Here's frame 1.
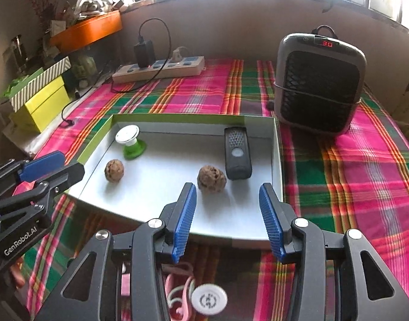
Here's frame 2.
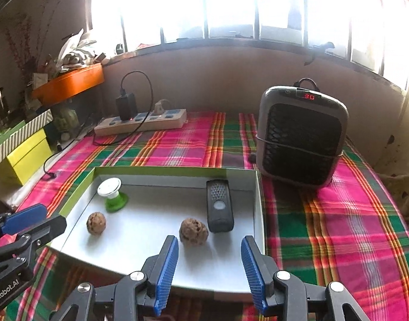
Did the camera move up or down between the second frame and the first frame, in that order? Down
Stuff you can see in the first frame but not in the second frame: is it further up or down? Down
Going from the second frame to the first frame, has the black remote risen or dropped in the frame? Risen
